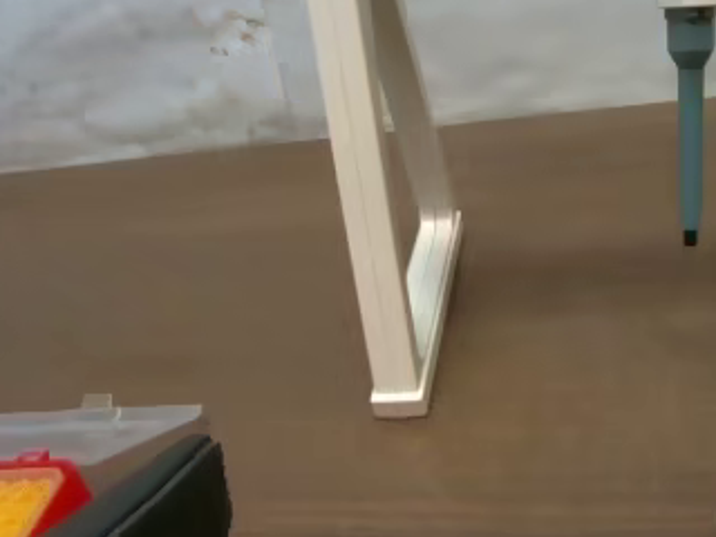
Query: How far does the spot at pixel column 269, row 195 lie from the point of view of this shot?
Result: about 0.579 meters
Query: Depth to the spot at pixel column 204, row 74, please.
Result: about 0.649 meters
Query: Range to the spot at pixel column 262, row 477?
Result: about 0.346 meters
